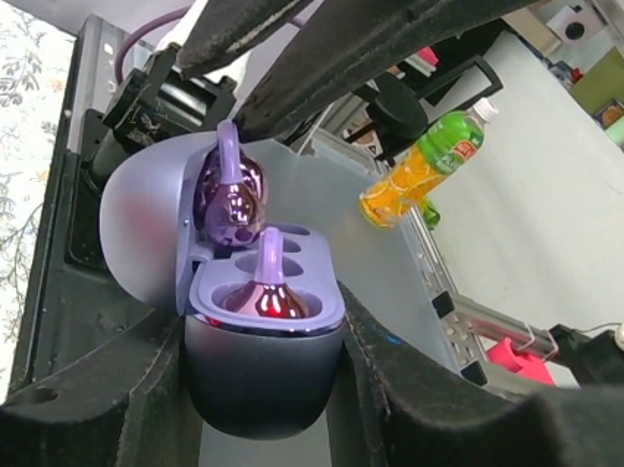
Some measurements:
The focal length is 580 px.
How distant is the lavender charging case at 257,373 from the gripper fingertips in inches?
2.4 inches

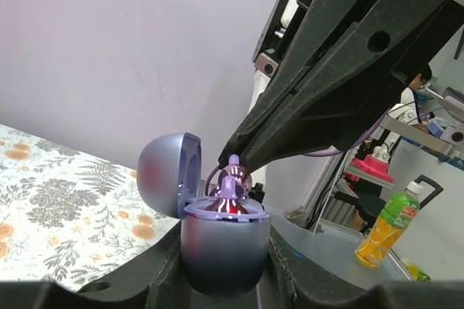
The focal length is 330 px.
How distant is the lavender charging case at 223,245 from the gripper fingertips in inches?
2.5 inches

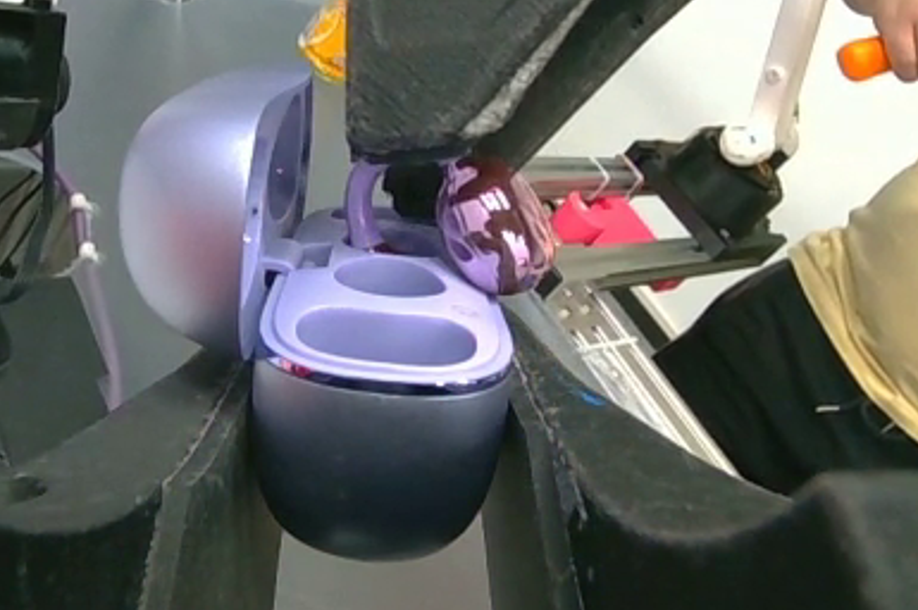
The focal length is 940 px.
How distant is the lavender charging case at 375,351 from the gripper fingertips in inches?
2.1 inches

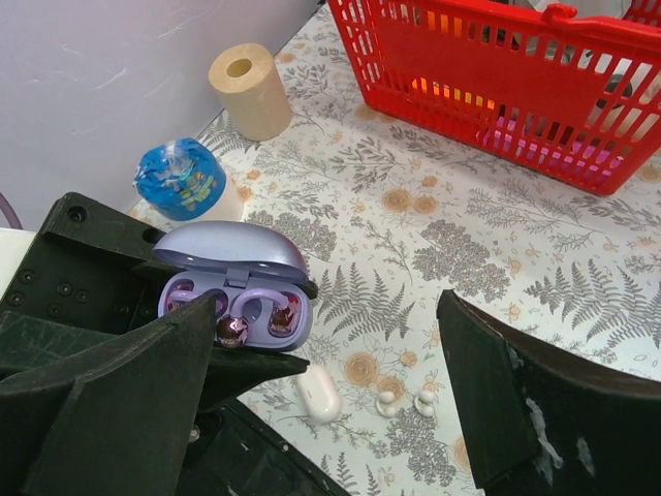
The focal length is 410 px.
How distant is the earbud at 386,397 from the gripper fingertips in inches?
13.3 inches

